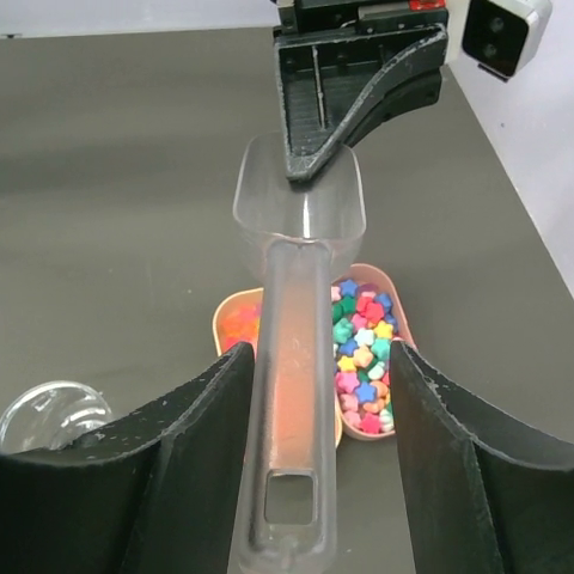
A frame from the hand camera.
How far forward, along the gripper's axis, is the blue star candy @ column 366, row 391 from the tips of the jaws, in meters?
0.153m
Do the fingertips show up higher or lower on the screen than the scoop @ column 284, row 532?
higher
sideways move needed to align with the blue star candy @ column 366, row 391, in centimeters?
3.9cm right
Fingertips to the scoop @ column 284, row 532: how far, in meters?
0.053m
